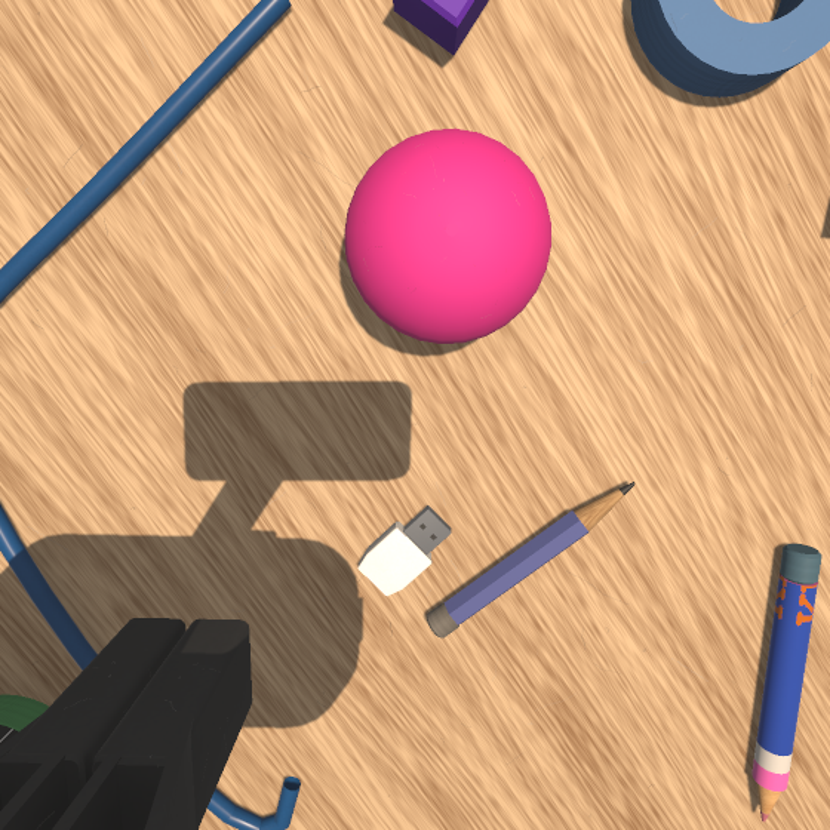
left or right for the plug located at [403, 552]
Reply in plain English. In this image, the plug located at [403, 552] sits on the gripper's right.
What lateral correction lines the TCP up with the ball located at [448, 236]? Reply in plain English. The arm's lateral step to align the jaws with the ball located at [448, 236] is 4.7 cm to the right.
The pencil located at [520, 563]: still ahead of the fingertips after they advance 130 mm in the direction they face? No
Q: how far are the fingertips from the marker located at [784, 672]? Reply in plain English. The marker located at [784, 672] is located 20.3 cm from the end effector's fingertips.
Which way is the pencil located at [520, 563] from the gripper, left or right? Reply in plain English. Aligning the TCP with the pencil located at [520, 563] requires a shift to the right.
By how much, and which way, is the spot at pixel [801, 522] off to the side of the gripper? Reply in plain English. For the fingers to line up with the spot at pixel [801, 522], the hand should shift 17.4 cm to the right.
